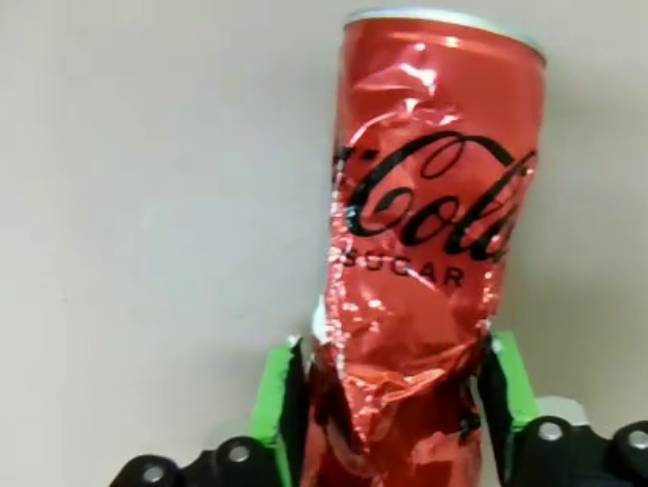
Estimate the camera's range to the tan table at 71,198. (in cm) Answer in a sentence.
I'd estimate 16.8 centimetres.

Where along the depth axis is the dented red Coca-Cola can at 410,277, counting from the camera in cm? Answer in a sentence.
The depth is 12.0 centimetres.

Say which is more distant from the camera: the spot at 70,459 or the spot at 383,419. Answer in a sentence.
It's the spot at 70,459.

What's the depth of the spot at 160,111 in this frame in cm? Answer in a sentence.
I'd say 16.1 centimetres.

